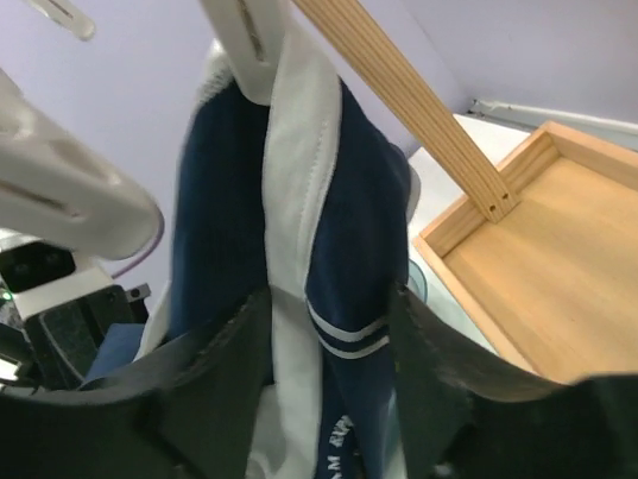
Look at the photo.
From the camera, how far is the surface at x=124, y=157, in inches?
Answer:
30.0 in
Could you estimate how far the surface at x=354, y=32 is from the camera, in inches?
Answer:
18.2 in
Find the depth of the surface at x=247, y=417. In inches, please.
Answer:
3.6 in
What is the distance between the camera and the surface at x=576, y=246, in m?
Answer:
0.487 m
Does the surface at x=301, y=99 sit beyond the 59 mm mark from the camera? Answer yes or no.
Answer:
Yes
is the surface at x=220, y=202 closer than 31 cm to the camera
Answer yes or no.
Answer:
Yes
